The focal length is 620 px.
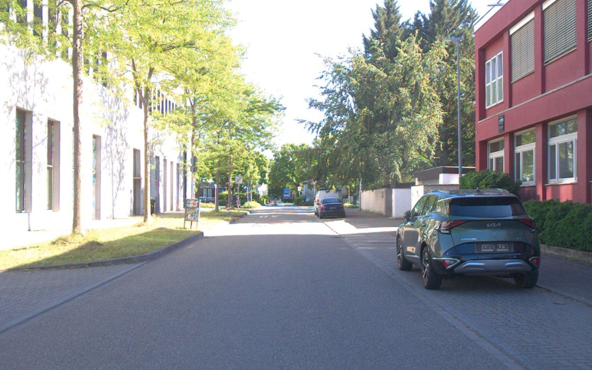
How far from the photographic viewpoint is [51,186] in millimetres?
27505

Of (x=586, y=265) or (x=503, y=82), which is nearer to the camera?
(x=586, y=265)

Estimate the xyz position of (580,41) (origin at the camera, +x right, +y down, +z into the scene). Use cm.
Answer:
(809, -389, 1738)

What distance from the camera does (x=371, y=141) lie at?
39.6m

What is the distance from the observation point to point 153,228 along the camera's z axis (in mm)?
24070

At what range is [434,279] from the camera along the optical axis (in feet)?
33.6

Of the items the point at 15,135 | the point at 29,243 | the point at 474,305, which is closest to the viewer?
the point at 474,305

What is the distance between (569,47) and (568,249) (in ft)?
22.1

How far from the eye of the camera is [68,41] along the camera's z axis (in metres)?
19.2

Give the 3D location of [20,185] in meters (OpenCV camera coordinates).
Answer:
(-10.80, 0.01, 24.50)

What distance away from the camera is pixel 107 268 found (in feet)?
44.0

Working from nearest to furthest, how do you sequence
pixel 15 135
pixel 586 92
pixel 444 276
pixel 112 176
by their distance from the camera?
pixel 444 276 → pixel 586 92 → pixel 15 135 → pixel 112 176

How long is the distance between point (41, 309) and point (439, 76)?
112ft

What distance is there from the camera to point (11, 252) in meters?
15.4

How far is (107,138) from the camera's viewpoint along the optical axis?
114 ft

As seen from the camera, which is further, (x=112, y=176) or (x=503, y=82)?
(x=112, y=176)

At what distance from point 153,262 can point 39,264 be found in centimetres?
261

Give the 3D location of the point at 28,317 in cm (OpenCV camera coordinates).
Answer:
(-347, 164, 806)

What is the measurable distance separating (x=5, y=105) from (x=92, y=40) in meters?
5.46

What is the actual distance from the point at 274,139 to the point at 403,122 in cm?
2480

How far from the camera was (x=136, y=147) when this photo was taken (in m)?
41.0

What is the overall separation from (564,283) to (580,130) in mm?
8500
